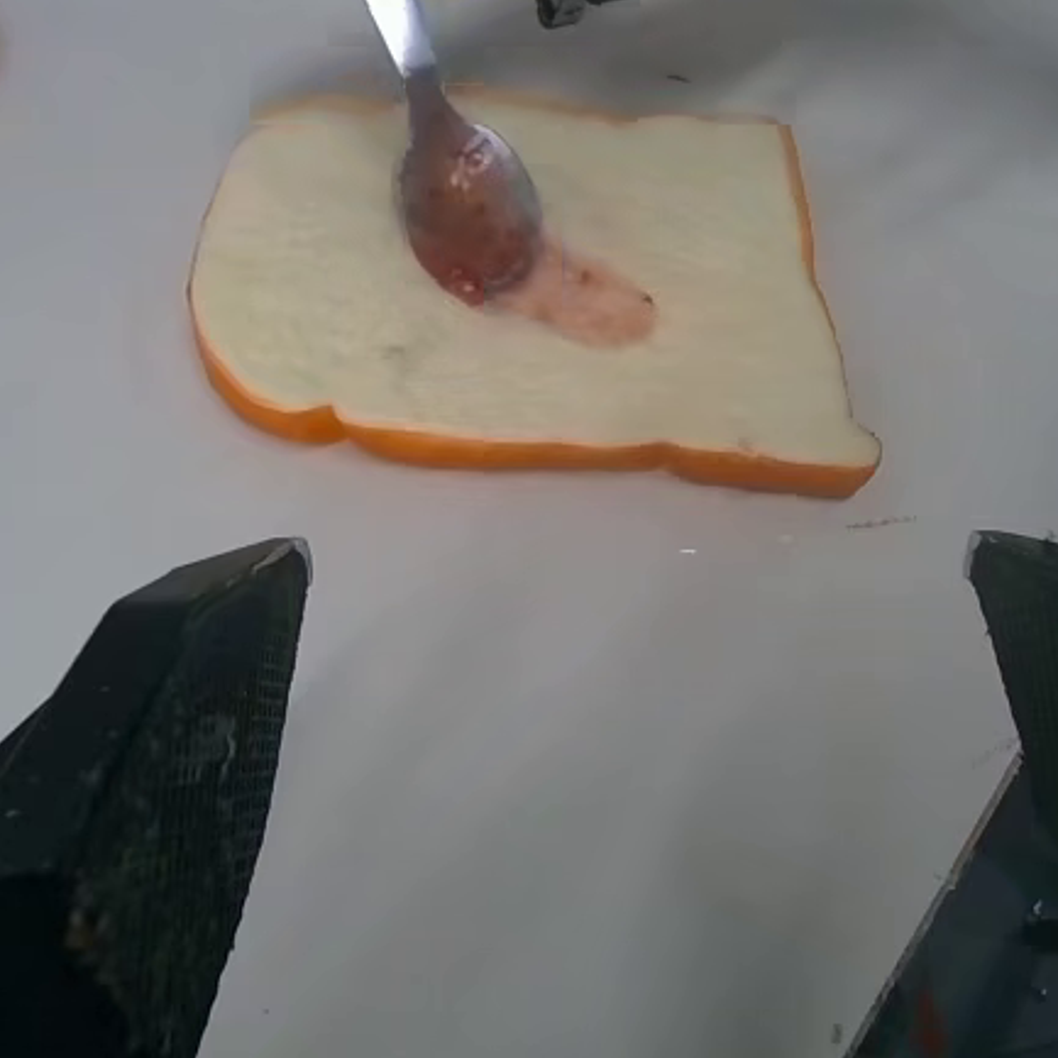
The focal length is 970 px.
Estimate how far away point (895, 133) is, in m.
0.271
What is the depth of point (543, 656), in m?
0.167
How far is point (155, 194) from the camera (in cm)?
22.4
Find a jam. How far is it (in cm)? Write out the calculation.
Pixel: (577, 299)
Edge pixels: (531, 275), (641, 338)
Size in the image = √((641 − 531)² + (338 − 275)²) = 127 px
Actual size ≈ 2.8 cm
Distance from the camera = focal length × actual size / size in the image = 970 × 2.8 / 127 = 21.4 cm
